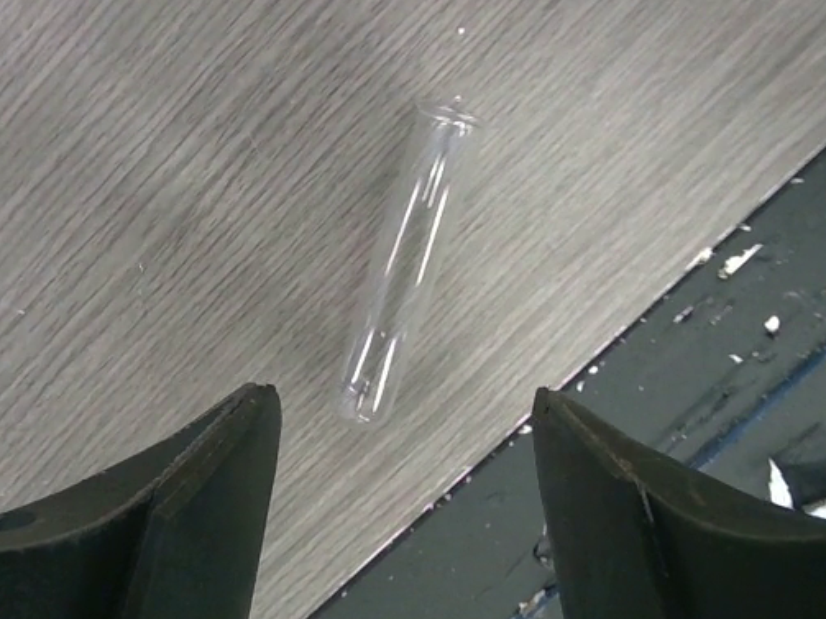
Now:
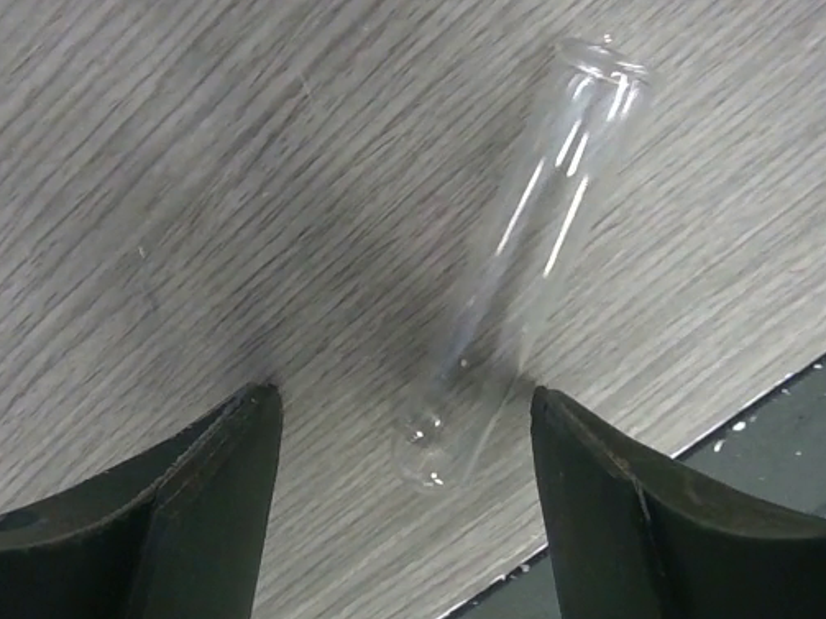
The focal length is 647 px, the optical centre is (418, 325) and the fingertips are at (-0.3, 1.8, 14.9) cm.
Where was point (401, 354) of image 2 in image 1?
[336, 330]
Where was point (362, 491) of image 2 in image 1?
[315, 442]
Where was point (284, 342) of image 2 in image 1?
[249, 327]
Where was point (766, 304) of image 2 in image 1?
[597, 276]
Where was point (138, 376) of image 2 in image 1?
[140, 362]
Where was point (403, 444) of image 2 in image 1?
[342, 401]
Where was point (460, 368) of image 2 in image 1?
[380, 338]
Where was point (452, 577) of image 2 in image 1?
[391, 508]
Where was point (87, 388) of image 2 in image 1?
[101, 374]
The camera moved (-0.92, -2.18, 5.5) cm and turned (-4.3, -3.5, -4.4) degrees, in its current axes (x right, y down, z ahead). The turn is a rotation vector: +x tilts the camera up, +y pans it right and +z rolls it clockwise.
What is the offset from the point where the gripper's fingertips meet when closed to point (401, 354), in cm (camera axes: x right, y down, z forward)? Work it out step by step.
In image 1: (336, 330)
Lens distortion: small
With the camera's turn undone = (336, 330) rotated by (4.3, 3.5, 4.4) degrees = (377, 277)
Parallax in y = 277 - 354 = -77 px
Pixels from centre = 277 - 325 = -48 px
Depth = (focal length * move down - pixels from centre * move ahead) / parallax = (647 * (-2.18) - (-48) * 5.5) / (-77) = (-1410.46 - (-264)) / (-77) = -1146.46 / (-77) = 14.9 cm
Right of the camera = (x - centre x) * depth / focal length = (401 - 418) * 14.9 / 647 = -0.4 cm
Down from the camera = (y - centre y) * depth / focal length = (354 - 325) * 14.9 / 647 = 0.7 cm
From the fingertips = (right, down, depth) - fingertips = (-0.4, 0.7, 14.9) - (-0.3, 1.8, 14.9) = (-0.1, -1.1, 0.0) cm
Is that point where the fingertips would close? maybe
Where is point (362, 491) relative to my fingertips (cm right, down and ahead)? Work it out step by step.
In image 1: (315, 442)
Lens distortion: small
With the camera's turn undone = (315, 442) rotated by (4.3, 3.5, 4.4) degrees = (349, 385)
Parallax in y = 385 - 491 = -106 px
Pixels from centre = 385 - 325 = 60 px
Depth = (focal length * move down - pixels from centre * move ahead) / parallax = (647 * (-2.18) - 60 * 5.5) / (-106) = (-1410.46 - 330) / (-106) = -1740.46 / (-106) = 16.4 cm
Right of the camera = (x - centre x) * depth / focal length = (362 - 418) * 16.4 / 647 = -1.4 cm
Down from the camera = (y - centre y) * depth / focal length = (491 - 325) * 16.4 / 647 = 4.2 cm
From the fingertips = (right, down, depth) - fingertips = (-1.4, 4.2, 16.4) - (-0.3, 1.8, 14.9) = (-1.1, 2.4, 1.5) cm
Is that point where the fingertips would close? no
